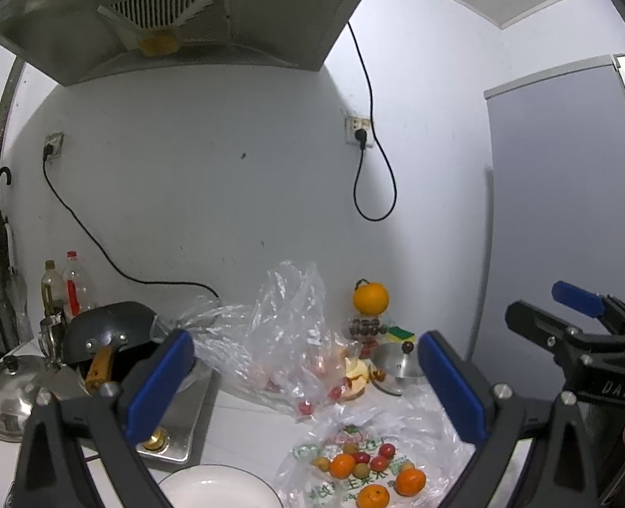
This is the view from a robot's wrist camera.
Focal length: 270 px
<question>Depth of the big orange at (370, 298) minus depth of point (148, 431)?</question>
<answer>62.2 cm</answer>
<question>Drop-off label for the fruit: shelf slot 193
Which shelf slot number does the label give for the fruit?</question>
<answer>The label gives shelf slot 193 for the fruit.</answer>
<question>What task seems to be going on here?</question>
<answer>The gripper seems to be sorting or picking up fruit on a kitchen counter.</answer>
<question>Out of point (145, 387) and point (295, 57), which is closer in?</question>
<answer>point (145, 387)</answer>
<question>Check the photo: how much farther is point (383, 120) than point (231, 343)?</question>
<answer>22.9 cm</answer>
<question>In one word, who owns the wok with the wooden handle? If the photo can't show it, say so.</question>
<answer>Unknown</answer>
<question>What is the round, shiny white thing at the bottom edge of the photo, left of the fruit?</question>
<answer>It is a white plate.</answer>
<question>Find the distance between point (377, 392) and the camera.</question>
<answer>54.3 cm</answer>
